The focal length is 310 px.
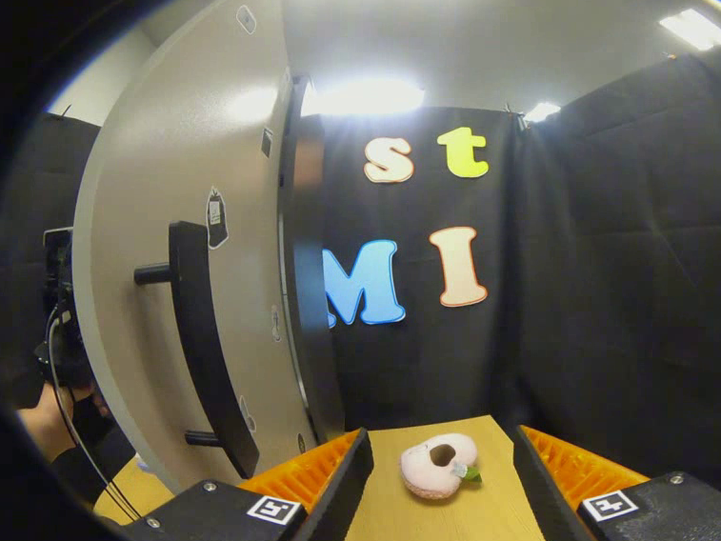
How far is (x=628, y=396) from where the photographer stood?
1.564 feet

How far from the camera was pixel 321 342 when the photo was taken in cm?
57.2

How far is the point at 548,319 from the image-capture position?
789 millimetres

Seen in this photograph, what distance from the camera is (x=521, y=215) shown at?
0.93 metres

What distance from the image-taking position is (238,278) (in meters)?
0.26

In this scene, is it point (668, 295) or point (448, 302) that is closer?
point (668, 295)

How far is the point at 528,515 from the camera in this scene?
12.50 inches

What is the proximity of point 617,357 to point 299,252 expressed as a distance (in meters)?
0.80

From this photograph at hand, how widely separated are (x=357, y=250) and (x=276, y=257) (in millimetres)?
566

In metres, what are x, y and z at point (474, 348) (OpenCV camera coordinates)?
(0.358, 0.282, 0.887)

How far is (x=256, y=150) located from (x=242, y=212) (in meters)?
0.09

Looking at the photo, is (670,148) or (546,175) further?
(546,175)

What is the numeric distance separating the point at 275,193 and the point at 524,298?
0.84 meters

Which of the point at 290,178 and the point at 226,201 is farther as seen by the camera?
the point at 290,178

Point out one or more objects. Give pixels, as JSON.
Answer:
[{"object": "black bar handle", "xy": [201, 346]}, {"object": "pink ring-shaped plush toy", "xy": [439, 465]}]

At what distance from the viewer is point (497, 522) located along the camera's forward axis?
1.068 feet

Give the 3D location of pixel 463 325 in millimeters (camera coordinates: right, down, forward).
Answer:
(322, 197, 904)

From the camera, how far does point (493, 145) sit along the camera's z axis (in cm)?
102.4
